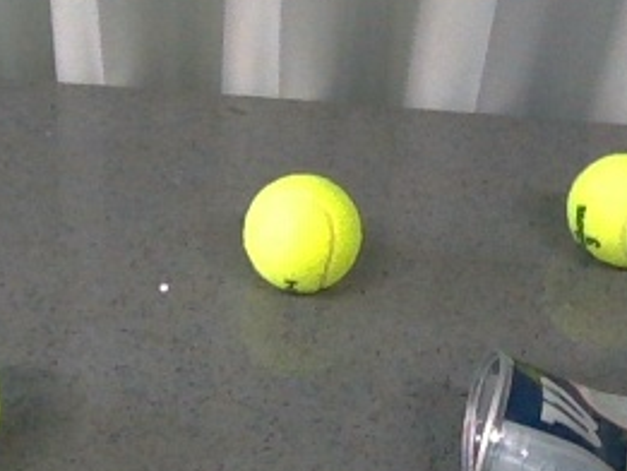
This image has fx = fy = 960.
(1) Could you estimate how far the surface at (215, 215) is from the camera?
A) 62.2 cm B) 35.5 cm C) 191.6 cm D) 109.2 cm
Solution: A)
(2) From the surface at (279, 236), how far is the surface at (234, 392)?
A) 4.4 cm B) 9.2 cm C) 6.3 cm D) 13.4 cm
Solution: B)
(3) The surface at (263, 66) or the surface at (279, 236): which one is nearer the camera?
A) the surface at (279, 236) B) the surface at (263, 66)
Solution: A)
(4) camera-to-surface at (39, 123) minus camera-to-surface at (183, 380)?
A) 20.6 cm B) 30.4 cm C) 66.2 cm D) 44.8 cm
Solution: A)
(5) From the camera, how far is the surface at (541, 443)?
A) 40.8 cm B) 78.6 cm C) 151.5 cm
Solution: A)
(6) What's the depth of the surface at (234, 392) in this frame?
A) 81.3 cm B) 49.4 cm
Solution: B)
